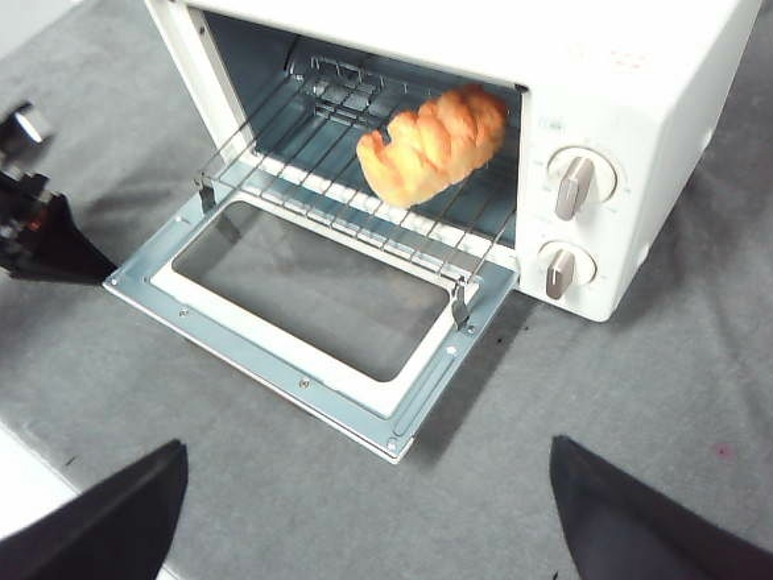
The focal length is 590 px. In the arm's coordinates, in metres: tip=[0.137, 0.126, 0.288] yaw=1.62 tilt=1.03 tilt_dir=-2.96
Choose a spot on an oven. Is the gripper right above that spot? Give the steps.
Oven: at (648, 79)
Going straight down, the gripper lands: below the picture
Error right in the picture ≈ 0.116 m
Error up in the picture ≈ 0.201 m
Picture right, in the arm's axes = (cos(yaw), sin(yaw)) = (cos(1.62), sin(1.62)) = (-0.049, 0.999)
Picture up, in the arm's axes = (-sin(yaw), cos(yaw)) = (-0.999, -0.049)
Move = error right × picture right + error up × picture up = 0.116 × (-0.049, 0.999) + 0.201 × (-0.999, -0.049) = (-0.206, 0.106) m
Target = tip + move = (0.137, 0.126) + (-0.206, 0.106) = (-0.069, 0.232) m
Distance to move = √((-0.206)² + 0.106²) = 0.232 m
Lined up (within 0.02 m)? 0.232 ≥ 0.02, so no
